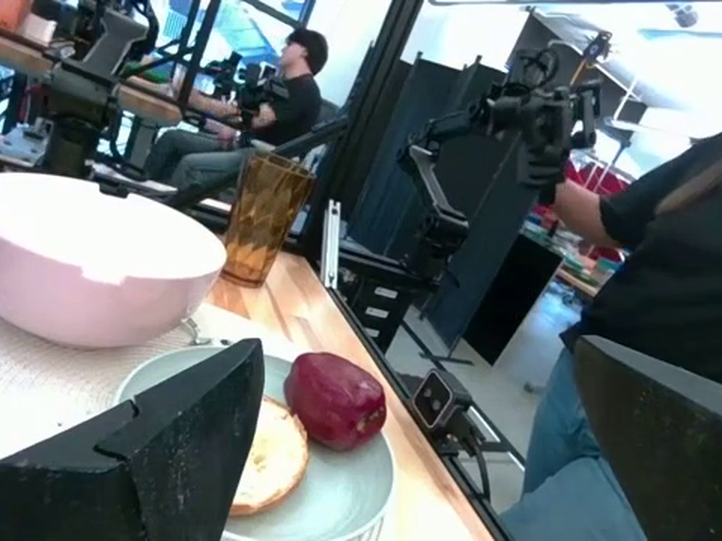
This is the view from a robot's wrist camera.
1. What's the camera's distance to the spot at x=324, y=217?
approx. 81.0cm
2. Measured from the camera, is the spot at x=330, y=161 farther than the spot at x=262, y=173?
yes
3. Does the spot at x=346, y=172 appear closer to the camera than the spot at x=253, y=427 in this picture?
no
